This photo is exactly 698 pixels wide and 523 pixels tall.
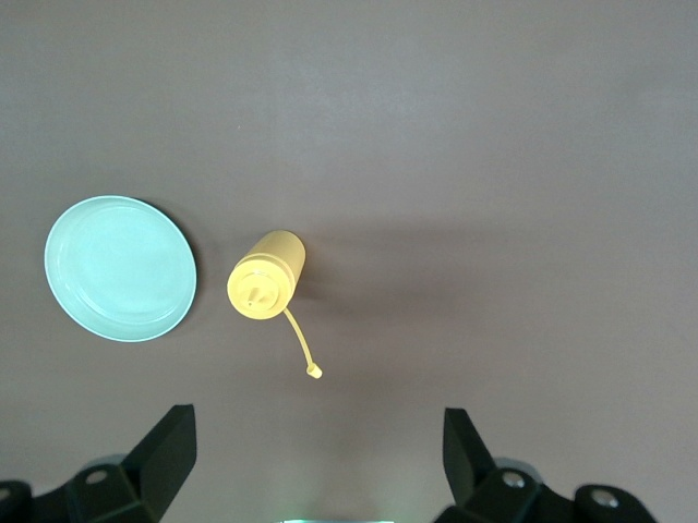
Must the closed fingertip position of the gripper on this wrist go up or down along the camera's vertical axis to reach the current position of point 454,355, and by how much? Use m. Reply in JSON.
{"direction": "down", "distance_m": 0.072}

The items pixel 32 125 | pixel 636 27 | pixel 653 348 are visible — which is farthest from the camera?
pixel 653 348

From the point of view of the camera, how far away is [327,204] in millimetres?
550

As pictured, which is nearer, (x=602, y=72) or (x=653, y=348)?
(x=602, y=72)

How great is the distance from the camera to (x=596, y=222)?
0.55 meters

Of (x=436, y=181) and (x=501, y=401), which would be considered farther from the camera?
(x=501, y=401)

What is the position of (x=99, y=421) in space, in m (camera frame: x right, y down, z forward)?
(-0.381, 0.240, 0.633)

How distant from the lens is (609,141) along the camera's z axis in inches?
20.76

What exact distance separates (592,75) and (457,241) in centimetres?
25.7

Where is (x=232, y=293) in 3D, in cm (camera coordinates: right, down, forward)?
(-11.5, 2.9, 40.7)

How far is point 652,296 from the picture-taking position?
1.893ft

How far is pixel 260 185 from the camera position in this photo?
54.6 cm

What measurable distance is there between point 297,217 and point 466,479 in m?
0.47

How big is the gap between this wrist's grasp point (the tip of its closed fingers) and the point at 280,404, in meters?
0.49

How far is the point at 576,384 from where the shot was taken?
0.61 meters

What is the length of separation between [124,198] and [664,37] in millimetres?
684

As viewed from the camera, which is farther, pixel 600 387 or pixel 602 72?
pixel 600 387

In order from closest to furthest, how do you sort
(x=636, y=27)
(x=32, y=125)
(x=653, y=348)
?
1. (x=636, y=27)
2. (x=32, y=125)
3. (x=653, y=348)

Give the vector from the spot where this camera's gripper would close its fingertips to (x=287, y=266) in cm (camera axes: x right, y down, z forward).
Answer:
(-5.4, -5.7, 26.3)

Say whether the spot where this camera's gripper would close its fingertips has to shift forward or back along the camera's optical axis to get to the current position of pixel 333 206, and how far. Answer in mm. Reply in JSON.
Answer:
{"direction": "forward", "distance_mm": 387}

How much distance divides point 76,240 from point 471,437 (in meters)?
0.59

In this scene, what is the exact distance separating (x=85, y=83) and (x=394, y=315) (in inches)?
19.42

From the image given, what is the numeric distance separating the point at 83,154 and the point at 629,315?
30.13 inches

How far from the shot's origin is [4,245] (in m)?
0.57

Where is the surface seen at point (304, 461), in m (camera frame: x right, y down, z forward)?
(-0.072, 0.305, 0.647)

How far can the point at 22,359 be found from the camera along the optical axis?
609 millimetres

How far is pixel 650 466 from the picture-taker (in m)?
0.64
